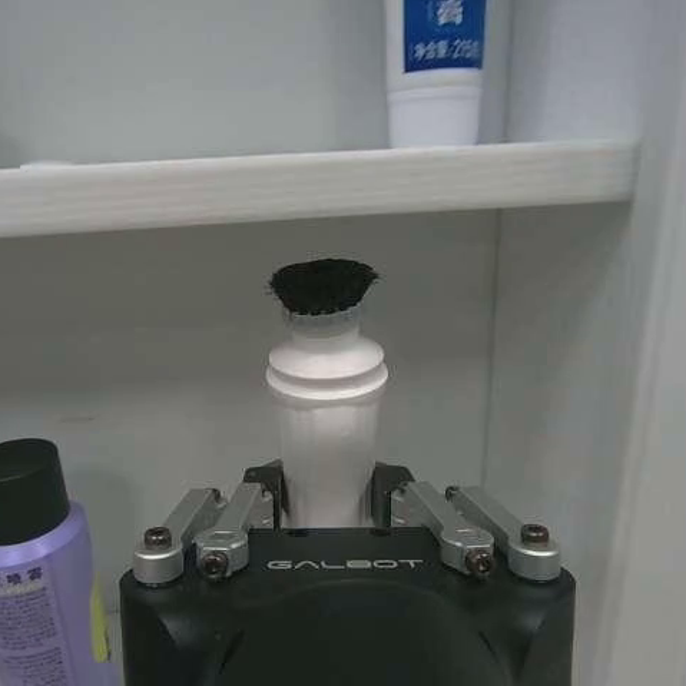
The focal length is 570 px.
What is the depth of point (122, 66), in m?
0.212
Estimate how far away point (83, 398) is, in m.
0.262
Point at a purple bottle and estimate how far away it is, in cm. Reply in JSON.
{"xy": [26, 553], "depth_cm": 20.3}
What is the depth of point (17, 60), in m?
0.209
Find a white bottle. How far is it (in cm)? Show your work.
Location: (436, 35)
Opposite edges: (387, 73), (481, 73)
Size in the image = 481 − 387 = 94 px
True size ≈ 3.2 cm
Distance = focal length × true size / size in the image = 570 × 3.2 / 94 = 19.4 cm
